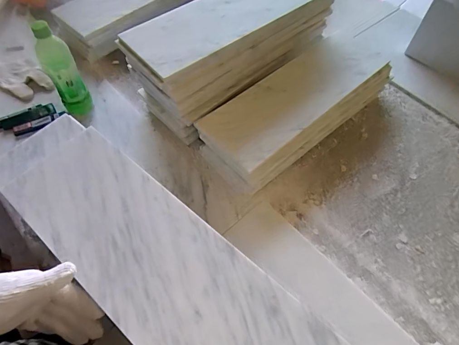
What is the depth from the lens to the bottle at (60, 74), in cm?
65.9
